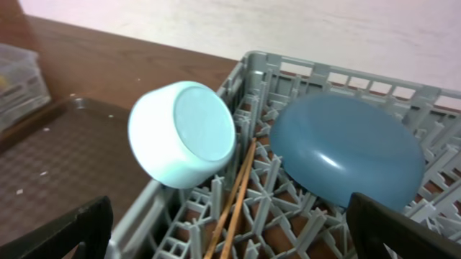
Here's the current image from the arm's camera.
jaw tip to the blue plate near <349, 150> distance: 21.5 cm
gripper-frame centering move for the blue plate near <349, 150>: 13.5 cm to the right / 6.0 cm down
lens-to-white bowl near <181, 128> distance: 21.6 cm
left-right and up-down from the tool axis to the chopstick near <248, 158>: 3.0 cm to the right / 12.1 cm down
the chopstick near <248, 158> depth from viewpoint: 36.1 cm
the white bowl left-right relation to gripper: Left
